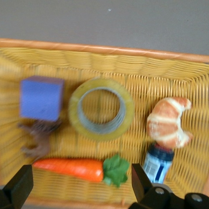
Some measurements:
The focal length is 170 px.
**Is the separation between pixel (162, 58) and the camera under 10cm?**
no

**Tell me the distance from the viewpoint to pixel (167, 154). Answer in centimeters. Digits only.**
31.6

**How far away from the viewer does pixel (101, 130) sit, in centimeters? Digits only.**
30.7

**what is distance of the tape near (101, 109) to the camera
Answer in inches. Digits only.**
13.2

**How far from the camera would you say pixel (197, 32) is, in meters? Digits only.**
0.320

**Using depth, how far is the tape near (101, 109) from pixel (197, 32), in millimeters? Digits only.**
228

